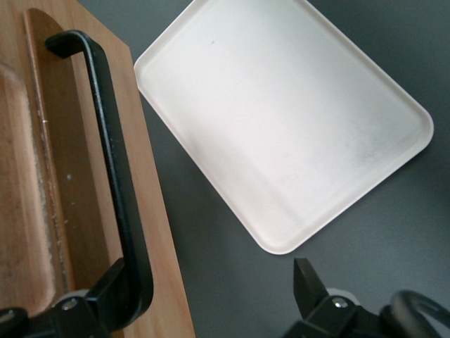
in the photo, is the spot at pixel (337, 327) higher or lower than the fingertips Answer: Lower
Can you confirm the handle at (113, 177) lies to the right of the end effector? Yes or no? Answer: No
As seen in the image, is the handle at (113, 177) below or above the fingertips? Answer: Above
